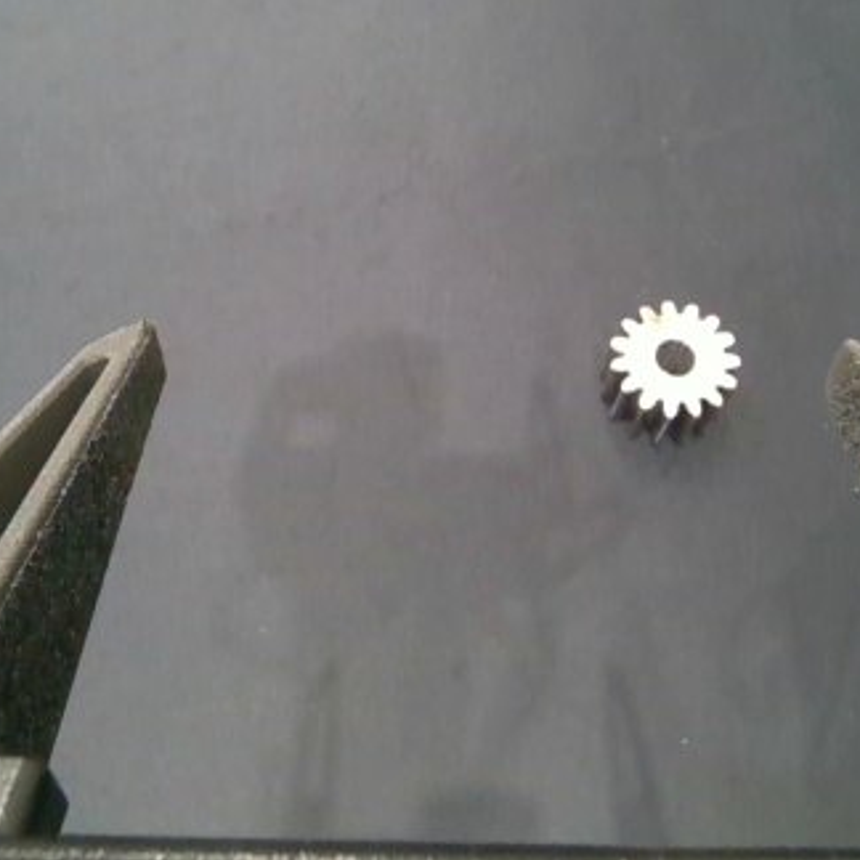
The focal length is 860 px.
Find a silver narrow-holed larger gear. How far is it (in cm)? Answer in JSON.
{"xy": [670, 370], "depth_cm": 34.9}
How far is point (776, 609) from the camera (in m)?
0.325
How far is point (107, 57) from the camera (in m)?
0.446
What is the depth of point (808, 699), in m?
0.312
